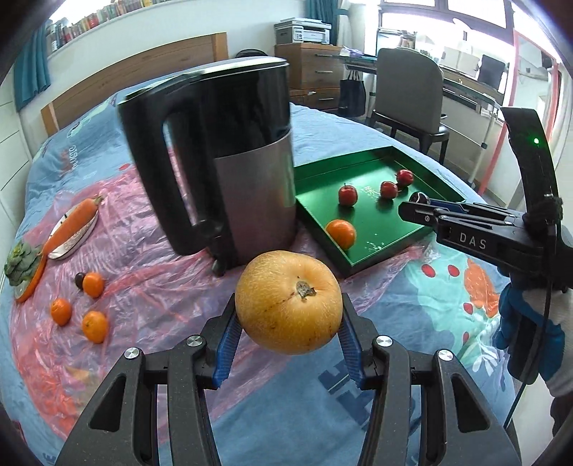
If your eyes travel down the frame, which of the tall kettle or the yellow fruit @ (x=287, y=295) is the final one they meet? the yellow fruit
Treating the picture as a map oriented with south at the top, which is further south: the yellow fruit @ (x=287, y=295) or the tall kettle? the tall kettle
